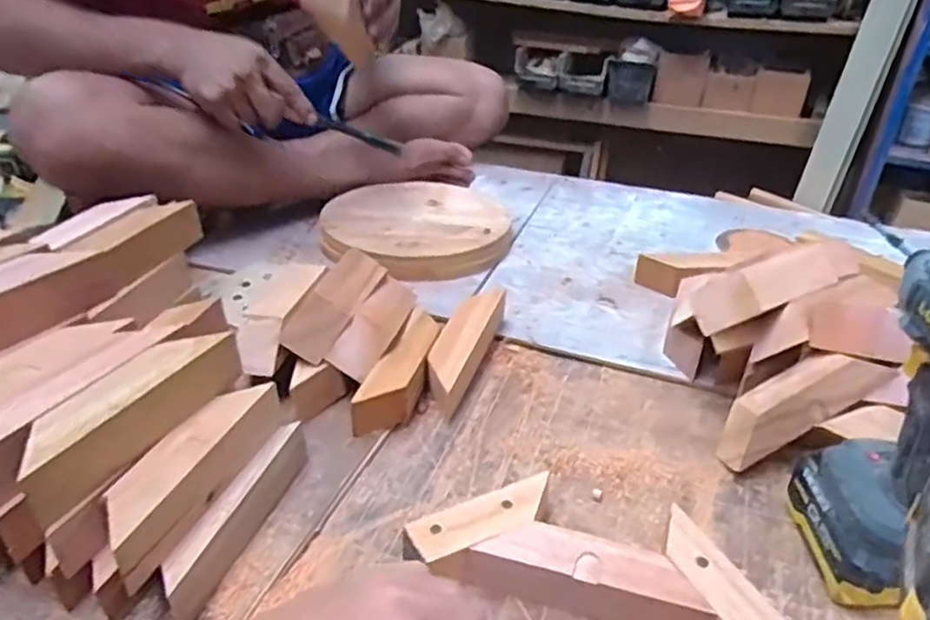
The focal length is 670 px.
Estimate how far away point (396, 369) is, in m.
0.60
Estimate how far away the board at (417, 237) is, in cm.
85.3
